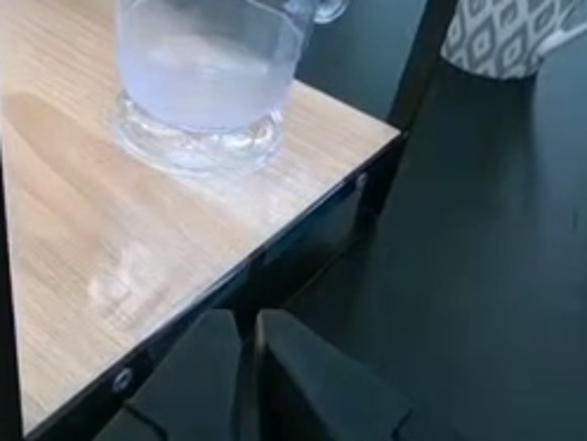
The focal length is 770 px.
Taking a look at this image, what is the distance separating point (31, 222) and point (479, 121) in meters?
0.266

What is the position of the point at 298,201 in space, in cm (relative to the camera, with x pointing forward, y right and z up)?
(28.3, 0.1, 0.7)

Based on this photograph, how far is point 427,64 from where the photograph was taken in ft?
0.992

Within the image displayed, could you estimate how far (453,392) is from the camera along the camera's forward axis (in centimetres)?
28.3

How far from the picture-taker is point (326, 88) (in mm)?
434

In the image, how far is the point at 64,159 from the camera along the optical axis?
10.71 inches

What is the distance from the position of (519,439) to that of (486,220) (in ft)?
0.388

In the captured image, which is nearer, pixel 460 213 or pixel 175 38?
pixel 175 38

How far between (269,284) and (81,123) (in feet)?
0.317

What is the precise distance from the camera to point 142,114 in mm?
280

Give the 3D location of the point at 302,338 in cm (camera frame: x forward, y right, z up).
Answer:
(9.6, 0.1, -1.5)

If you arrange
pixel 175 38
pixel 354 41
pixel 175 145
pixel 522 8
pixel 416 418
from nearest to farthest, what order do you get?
pixel 416 418 < pixel 175 38 < pixel 175 145 < pixel 522 8 < pixel 354 41

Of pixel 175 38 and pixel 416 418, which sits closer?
pixel 416 418

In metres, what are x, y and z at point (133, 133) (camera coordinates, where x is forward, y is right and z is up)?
(0.285, -0.061, 0.033)

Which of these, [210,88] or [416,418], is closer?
[416,418]

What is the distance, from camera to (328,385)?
8.1 cm

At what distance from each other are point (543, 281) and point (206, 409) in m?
0.286

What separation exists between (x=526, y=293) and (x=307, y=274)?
0.091 meters

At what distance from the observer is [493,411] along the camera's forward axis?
0.919ft

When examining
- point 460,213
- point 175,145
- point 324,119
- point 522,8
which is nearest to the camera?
point 175,145

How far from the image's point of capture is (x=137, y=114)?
282 millimetres

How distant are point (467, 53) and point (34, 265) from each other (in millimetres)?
309

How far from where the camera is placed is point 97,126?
0.289 meters
